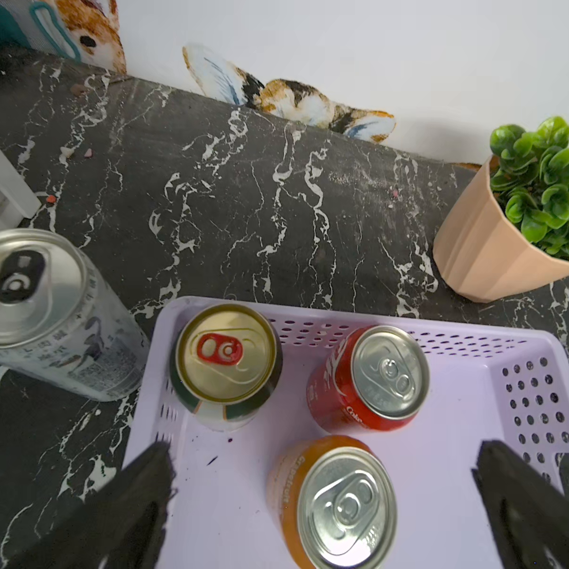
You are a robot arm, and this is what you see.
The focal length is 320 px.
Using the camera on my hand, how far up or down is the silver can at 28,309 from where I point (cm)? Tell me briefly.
Around 1.4 centimetres up, I think.
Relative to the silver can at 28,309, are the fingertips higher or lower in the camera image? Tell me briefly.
The fingertips are lower in the camera image.
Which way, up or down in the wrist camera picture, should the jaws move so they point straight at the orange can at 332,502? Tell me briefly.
Down, as the camera sees it.
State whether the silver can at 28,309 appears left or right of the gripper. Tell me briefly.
Left for the silver can at 28,309.
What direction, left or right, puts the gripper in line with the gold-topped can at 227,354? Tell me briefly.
Left, I think.
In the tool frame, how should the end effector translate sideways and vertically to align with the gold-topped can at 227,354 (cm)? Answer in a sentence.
The gripper should go 5.8 centimetres left and 2.9 centimetres down.
